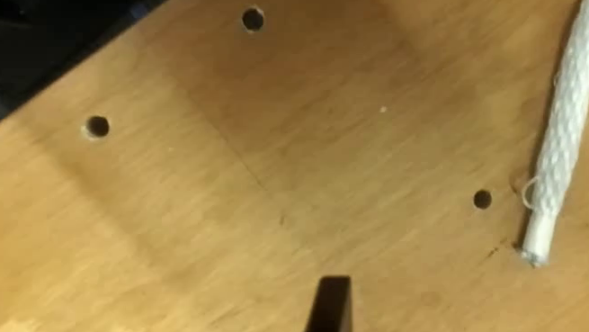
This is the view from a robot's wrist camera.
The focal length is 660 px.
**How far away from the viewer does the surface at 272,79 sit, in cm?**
30.2 centimeters.

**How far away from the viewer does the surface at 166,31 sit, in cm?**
30.0 centimeters.

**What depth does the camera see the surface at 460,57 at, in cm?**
30.0 centimeters.

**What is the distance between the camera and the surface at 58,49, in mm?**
1125 millimeters.

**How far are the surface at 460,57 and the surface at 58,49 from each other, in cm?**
94.1 centimeters.

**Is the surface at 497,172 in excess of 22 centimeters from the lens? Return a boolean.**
True

